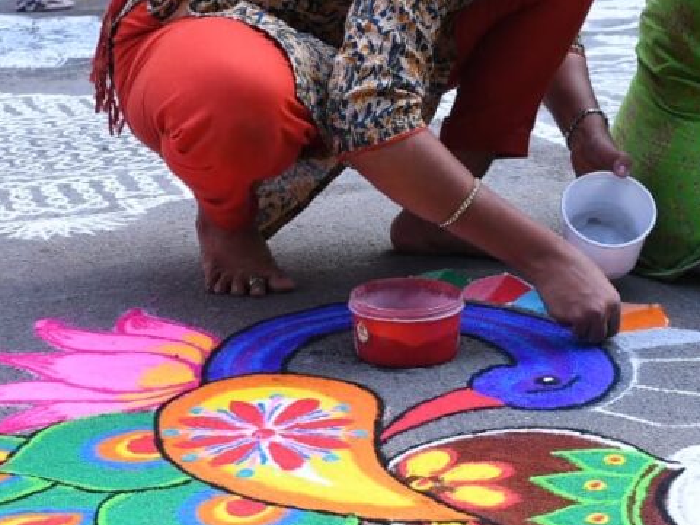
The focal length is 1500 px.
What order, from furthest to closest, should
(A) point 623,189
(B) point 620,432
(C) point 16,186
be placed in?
(C) point 16,186 → (A) point 623,189 → (B) point 620,432

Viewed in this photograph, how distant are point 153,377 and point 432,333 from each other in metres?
0.38

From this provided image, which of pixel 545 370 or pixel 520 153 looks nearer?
pixel 545 370

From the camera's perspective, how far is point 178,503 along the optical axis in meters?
1.67

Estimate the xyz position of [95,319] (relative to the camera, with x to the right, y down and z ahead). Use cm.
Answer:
(-39, 9, 228)

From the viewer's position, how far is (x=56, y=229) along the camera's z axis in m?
2.77

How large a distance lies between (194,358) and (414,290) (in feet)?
1.06

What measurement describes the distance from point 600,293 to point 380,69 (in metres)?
0.42

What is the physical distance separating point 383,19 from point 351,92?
0.34 ft

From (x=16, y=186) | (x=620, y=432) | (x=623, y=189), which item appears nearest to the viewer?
(x=620, y=432)

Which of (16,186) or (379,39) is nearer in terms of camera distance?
(379,39)

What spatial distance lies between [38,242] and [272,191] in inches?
21.5

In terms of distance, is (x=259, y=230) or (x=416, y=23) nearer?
(x=416, y=23)

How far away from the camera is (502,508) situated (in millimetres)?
1653

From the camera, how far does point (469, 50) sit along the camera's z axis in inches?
95.2

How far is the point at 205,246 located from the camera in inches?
94.6

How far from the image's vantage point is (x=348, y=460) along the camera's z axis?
178cm

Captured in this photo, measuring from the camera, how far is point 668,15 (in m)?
2.34

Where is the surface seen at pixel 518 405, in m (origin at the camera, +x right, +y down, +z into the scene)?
(0.21, 0.18, 1.93)

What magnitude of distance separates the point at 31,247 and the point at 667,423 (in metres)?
1.26

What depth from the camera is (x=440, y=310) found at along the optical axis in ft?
6.72

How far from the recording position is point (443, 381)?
6.60 feet

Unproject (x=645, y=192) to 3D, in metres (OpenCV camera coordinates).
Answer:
(0.45, -0.11, 2.31)
